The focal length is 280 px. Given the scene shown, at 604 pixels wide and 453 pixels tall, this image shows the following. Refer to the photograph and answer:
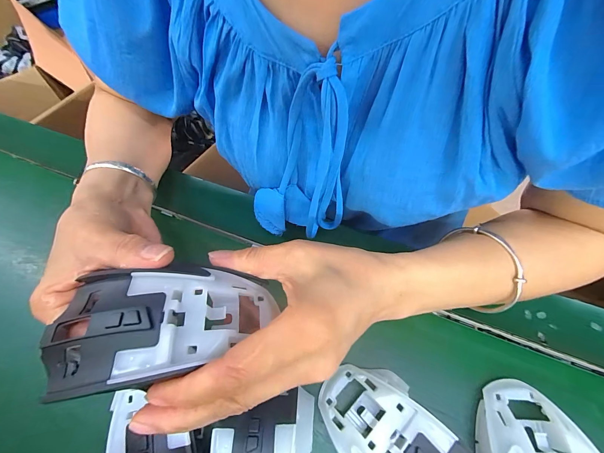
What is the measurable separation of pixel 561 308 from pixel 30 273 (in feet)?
1.582

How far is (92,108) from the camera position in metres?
0.300

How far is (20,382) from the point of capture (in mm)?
257

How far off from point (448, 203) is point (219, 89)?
0.574 ft

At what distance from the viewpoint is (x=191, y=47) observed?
0.603 ft

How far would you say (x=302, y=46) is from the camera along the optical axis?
0.153m

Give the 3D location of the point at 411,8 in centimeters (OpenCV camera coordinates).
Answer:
(5.0, -10.0, 13.1)

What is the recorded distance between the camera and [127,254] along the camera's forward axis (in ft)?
0.495

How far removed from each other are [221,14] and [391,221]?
178mm

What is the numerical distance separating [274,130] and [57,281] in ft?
0.532

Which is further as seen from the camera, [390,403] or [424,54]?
[390,403]

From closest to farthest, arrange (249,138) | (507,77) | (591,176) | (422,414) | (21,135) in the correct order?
(507,77) < (591,176) < (422,414) < (249,138) < (21,135)

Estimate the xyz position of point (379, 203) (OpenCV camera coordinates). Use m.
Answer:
(0.056, -0.017, 0.208)

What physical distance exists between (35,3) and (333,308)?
1574 millimetres

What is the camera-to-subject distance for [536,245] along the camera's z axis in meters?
0.207

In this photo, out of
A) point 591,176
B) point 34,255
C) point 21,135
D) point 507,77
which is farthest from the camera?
point 21,135

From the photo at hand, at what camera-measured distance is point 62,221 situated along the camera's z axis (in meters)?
0.177

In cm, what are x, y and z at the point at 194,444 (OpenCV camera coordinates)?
(-6.7, 13.6, 17.2)

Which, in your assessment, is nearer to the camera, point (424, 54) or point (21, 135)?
point (424, 54)

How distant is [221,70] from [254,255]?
0.124 m

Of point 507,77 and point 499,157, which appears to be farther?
point 499,157

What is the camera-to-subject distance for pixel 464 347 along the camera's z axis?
232 millimetres

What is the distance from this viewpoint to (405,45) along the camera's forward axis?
14.2cm
